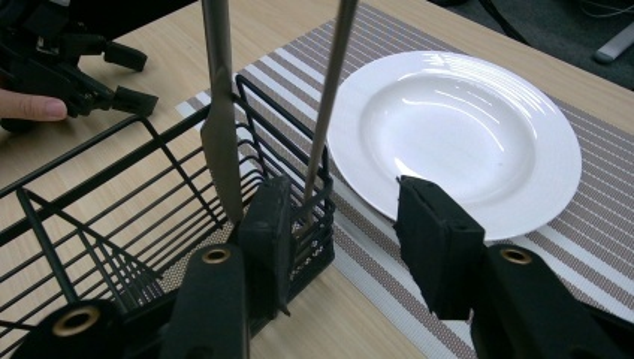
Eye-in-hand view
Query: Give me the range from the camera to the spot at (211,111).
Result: approx. 0.168 m
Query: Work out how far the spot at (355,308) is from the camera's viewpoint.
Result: approx. 0.236 m
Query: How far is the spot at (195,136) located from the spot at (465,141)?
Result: approx. 0.266 m
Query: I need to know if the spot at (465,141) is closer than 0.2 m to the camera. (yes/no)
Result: no
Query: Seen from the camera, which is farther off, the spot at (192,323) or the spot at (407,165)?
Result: the spot at (407,165)
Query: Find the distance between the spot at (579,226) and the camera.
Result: approx. 0.265 m
